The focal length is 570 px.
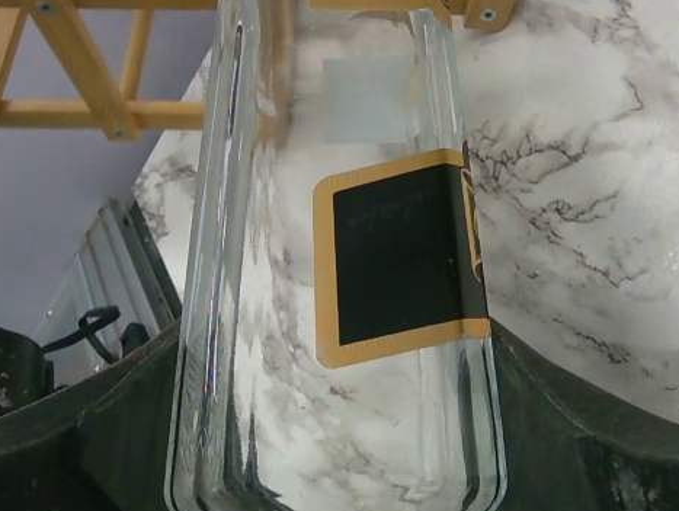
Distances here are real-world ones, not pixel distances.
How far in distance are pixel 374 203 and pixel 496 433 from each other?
5.1cm

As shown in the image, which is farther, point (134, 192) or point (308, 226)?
point (134, 192)

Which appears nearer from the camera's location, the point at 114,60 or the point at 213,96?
the point at 213,96

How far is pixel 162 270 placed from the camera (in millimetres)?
468

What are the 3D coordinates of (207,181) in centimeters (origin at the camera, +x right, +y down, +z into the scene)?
(-2.8, -1.6, 12.4)

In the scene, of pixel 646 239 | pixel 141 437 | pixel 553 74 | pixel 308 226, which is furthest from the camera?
pixel 553 74

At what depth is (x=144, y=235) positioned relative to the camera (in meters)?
0.515

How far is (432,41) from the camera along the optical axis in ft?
0.456

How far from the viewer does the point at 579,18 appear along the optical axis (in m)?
0.243

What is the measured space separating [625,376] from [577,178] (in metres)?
0.079

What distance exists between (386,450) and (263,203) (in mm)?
55

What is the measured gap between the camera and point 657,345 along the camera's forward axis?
0.599 ft

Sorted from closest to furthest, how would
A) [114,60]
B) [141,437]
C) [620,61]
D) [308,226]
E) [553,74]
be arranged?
[141,437] < [308,226] < [620,61] < [553,74] < [114,60]

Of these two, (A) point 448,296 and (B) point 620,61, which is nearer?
(A) point 448,296

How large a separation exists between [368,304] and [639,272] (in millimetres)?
129

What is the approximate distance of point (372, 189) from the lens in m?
0.121

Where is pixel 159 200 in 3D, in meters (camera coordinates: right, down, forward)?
(-0.158, -0.049, 0.508)

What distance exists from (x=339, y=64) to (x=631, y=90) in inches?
5.51

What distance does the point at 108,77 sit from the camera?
0.922ft

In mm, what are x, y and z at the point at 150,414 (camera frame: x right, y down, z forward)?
(-33, 28, 100)

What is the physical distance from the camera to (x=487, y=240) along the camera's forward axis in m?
0.244

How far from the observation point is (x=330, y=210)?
0.120 meters

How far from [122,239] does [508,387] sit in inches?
19.82
